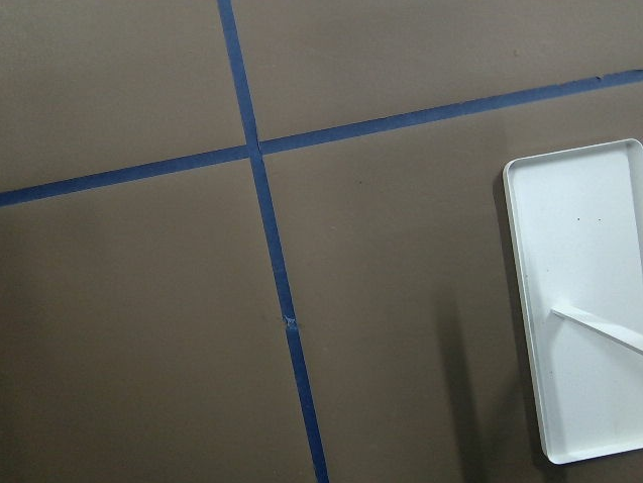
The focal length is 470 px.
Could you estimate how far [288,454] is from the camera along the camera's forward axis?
1.217 ft

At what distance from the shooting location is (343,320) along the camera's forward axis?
0.365 meters

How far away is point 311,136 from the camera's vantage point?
0.355m

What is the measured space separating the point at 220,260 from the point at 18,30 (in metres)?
0.224

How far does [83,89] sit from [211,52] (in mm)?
99

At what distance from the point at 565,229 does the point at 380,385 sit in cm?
18.8

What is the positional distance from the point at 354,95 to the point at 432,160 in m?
0.076

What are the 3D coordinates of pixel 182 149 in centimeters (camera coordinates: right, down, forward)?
(-10.4, -6.9, 35.2)

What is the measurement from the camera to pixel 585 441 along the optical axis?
374 millimetres

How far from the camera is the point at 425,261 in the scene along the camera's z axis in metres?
0.363

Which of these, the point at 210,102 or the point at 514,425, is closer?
the point at 210,102

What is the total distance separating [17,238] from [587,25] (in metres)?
0.460

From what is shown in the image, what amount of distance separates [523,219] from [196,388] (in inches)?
11.21

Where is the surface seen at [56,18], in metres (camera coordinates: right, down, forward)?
(-0.195, -0.164, 0.344)

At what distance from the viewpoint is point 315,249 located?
360mm

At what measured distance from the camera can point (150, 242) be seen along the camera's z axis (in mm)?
357

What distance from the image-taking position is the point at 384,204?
359 mm

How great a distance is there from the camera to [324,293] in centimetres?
36.3

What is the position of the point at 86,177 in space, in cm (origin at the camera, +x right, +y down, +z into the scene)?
(-17.6, -4.8, 35.2)

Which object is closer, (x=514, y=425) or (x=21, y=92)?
(x=21, y=92)
